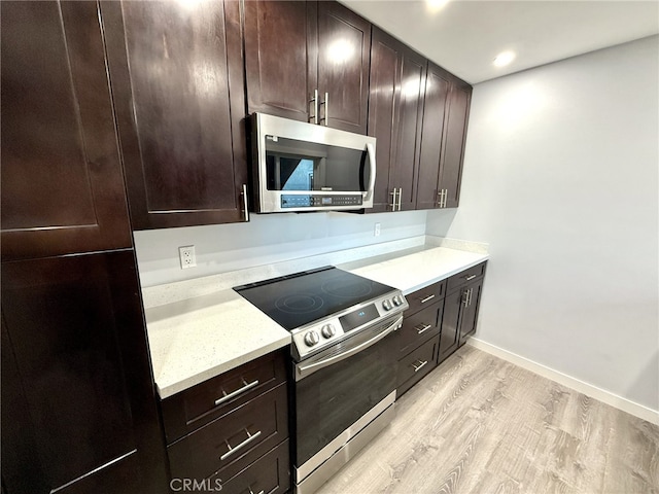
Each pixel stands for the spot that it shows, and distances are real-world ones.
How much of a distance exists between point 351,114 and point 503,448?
2.21 m

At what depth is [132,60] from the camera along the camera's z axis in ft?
2.69

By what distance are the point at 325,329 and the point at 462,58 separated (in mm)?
2035

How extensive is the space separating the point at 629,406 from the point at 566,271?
1.01m

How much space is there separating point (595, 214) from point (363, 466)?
7.48 feet

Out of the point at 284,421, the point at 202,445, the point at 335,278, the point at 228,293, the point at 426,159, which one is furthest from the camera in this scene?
the point at 426,159

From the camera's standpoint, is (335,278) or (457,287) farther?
(457,287)

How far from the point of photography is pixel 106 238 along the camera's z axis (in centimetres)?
65

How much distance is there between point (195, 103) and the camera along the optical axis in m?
0.95

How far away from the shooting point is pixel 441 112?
202 cm

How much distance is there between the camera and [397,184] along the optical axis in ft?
6.00

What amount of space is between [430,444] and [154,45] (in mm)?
2384

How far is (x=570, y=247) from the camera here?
6.34 feet

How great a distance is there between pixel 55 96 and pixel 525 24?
81.6 inches

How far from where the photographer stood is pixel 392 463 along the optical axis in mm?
1482

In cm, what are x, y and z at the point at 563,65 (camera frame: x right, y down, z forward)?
(167, -129, 182)

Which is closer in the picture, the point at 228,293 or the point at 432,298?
the point at 228,293

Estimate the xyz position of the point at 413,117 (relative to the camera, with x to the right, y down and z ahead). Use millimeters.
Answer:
(596, -918, 1812)

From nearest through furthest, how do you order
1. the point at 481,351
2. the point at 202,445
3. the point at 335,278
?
the point at 202,445, the point at 335,278, the point at 481,351

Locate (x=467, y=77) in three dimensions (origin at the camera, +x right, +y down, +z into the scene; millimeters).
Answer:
(1142, -1397, 2104)

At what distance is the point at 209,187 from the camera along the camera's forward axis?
1.03 m

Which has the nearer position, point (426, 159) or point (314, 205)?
point (314, 205)

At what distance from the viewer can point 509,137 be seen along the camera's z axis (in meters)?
2.12
